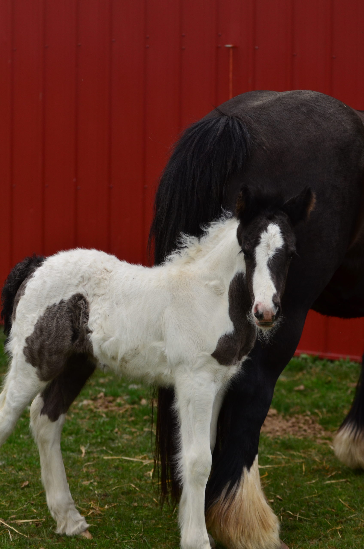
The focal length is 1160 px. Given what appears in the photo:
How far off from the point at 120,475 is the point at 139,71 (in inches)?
231

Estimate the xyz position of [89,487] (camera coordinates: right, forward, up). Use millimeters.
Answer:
(-548, 6871, -1265)

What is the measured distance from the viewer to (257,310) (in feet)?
13.5

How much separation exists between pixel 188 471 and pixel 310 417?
196 inches

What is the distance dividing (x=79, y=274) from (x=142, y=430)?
3.99 meters

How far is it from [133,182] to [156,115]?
744mm

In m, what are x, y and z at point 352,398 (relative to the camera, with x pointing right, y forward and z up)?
(1.49, 10.09, -1.08)

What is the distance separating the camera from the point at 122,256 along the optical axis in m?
12.5

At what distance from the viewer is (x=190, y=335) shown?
15.5ft

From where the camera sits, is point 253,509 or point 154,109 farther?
point 154,109

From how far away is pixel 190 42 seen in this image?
38.8ft

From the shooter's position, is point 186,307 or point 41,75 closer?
point 186,307

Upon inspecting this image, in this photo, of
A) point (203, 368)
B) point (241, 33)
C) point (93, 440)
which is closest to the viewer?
point (203, 368)

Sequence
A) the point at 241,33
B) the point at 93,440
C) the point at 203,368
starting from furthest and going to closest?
the point at 241,33
the point at 93,440
the point at 203,368

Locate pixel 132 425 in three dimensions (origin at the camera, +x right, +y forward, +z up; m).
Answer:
(-0.39, 9.05, -1.18)

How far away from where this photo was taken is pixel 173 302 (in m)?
4.84

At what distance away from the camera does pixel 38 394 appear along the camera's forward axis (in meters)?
5.37

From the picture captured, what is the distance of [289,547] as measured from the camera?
18.0ft

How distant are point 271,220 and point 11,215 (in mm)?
8825

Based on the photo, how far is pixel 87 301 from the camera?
5.02 m

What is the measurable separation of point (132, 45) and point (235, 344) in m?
7.78

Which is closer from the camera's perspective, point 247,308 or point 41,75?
point 247,308

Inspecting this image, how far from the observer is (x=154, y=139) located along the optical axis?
12180 millimetres
